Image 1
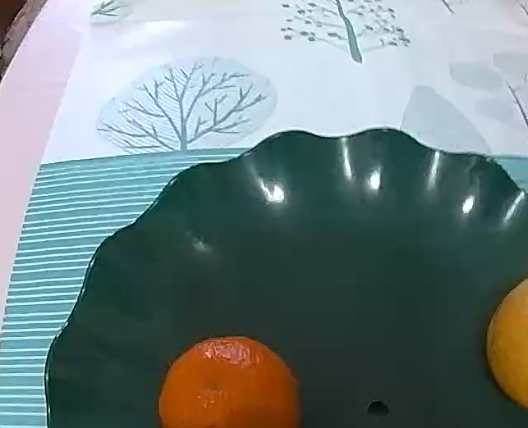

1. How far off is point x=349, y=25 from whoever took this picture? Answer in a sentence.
It's about 0.327 m away.
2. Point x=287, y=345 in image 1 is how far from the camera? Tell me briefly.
0.187 m.
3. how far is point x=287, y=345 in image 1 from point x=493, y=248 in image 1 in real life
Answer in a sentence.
They're about 0.101 m apart.
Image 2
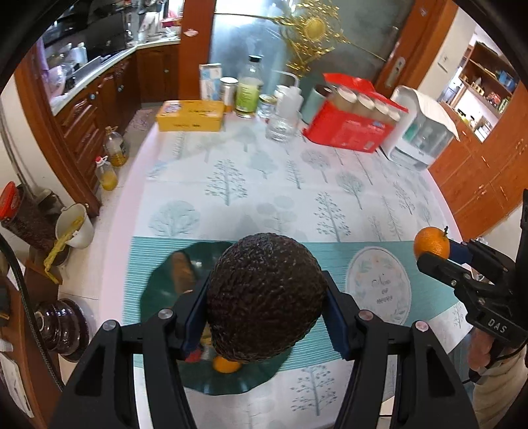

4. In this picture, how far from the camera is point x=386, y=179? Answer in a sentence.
I'd say 0.564 m.
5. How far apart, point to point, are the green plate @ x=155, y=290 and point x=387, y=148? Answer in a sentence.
They're about 0.808 m apart.
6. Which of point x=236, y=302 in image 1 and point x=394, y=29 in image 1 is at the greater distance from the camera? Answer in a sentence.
The more distant is point x=394, y=29 in image 1.
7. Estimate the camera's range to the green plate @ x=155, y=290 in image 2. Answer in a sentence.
It's about 0.266 m away.
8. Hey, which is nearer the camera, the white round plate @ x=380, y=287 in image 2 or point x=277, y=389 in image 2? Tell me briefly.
Point x=277, y=389 in image 2.
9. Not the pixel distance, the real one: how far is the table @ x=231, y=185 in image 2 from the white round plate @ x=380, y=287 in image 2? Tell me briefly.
Best guess: 0.387 m.
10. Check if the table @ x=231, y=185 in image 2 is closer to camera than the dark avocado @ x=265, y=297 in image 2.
No.
